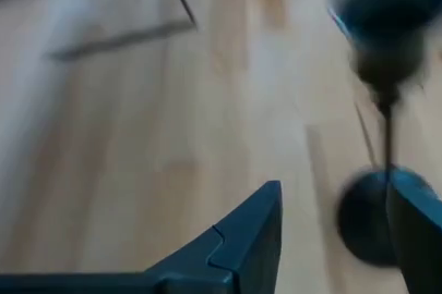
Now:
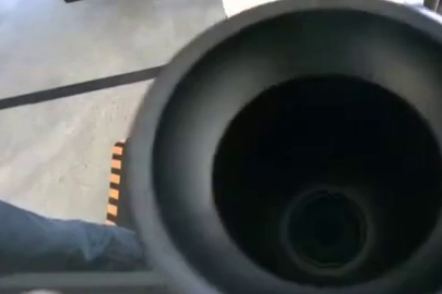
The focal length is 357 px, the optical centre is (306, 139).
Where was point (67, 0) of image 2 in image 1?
out of view
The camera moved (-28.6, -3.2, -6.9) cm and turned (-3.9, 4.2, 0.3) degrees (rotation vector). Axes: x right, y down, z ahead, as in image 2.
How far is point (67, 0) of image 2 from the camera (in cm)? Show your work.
Same point in image 1: out of view, so can't triangulate
Estimated depth ≈ 56.2 cm
